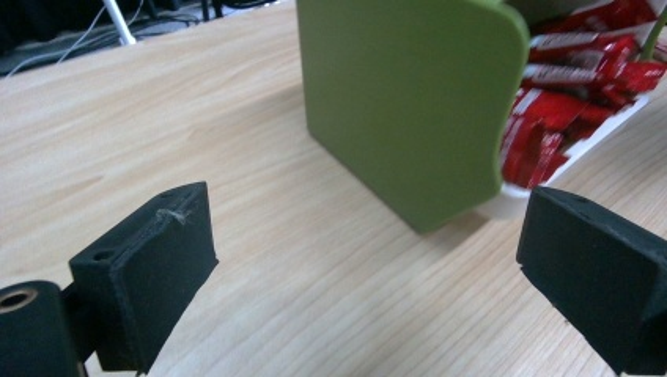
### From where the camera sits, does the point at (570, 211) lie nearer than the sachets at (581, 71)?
Yes

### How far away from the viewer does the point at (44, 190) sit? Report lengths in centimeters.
22.9

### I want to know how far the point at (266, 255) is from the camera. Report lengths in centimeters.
19.5

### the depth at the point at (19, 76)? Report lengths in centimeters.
32.5

